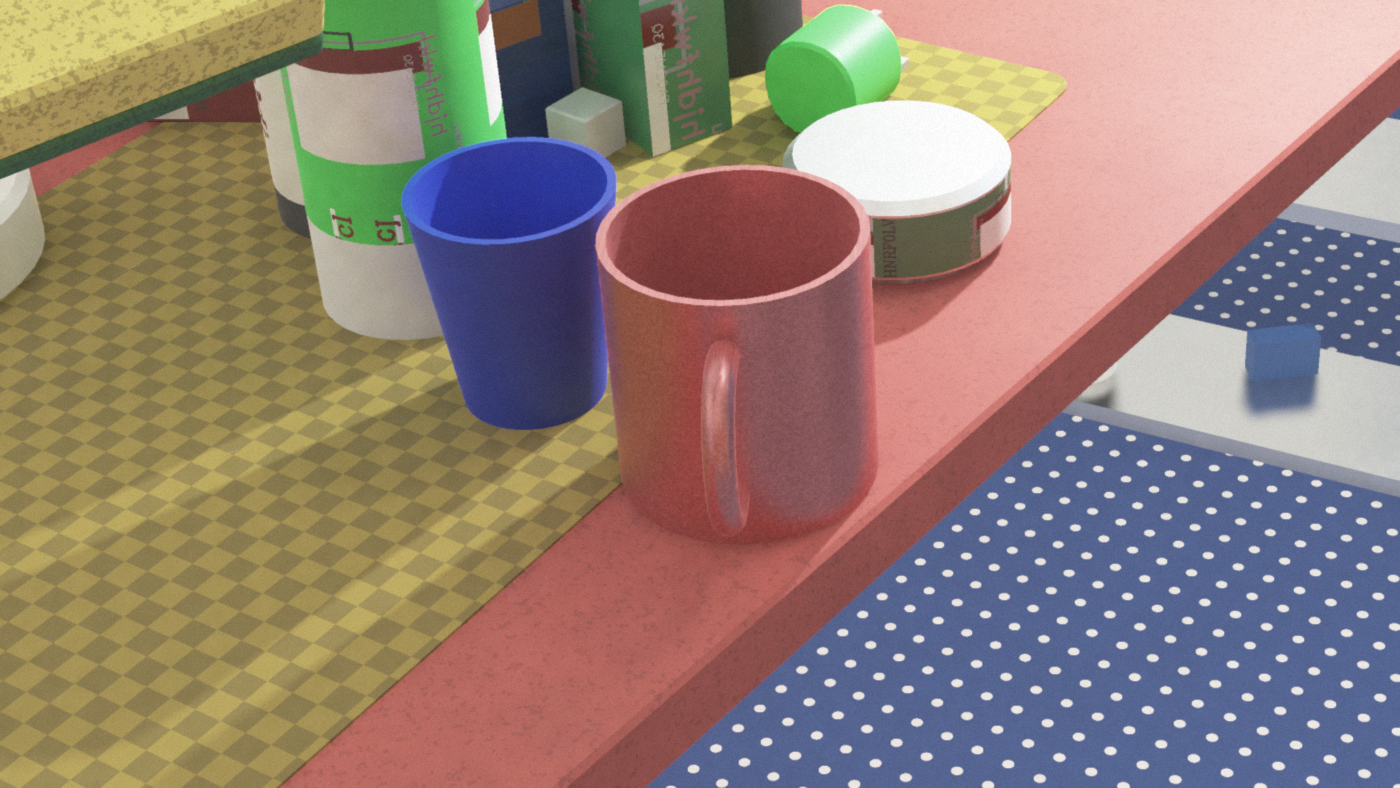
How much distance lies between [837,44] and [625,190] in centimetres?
10.2

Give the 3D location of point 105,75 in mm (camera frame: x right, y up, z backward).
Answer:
(-126, 67, -520)

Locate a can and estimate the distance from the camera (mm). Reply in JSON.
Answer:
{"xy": [915, 183], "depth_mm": 893}

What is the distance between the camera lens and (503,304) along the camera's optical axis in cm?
80.5

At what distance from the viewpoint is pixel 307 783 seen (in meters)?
0.70

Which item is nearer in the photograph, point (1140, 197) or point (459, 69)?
point (459, 69)

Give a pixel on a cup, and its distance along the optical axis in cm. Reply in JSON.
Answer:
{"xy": [520, 287], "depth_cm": 80.0}

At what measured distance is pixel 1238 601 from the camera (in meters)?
2.03

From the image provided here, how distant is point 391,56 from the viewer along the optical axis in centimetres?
83.2

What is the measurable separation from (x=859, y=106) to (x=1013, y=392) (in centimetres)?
15.6

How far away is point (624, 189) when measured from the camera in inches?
38.41

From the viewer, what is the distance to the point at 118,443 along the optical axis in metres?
0.85

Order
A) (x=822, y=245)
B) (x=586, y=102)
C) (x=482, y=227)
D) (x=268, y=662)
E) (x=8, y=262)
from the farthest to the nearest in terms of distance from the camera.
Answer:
1. (x=586, y=102)
2. (x=8, y=262)
3. (x=482, y=227)
4. (x=822, y=245)
5. (x=268, y=662)

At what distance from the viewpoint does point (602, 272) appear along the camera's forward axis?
2.488 ft

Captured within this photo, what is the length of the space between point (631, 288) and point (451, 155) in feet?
0.41

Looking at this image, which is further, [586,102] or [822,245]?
[586,102]

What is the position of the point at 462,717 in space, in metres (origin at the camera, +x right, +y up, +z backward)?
(-0.070, -0.095, -0.723)

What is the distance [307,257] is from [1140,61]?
1.179 feet

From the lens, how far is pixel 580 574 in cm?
77.6
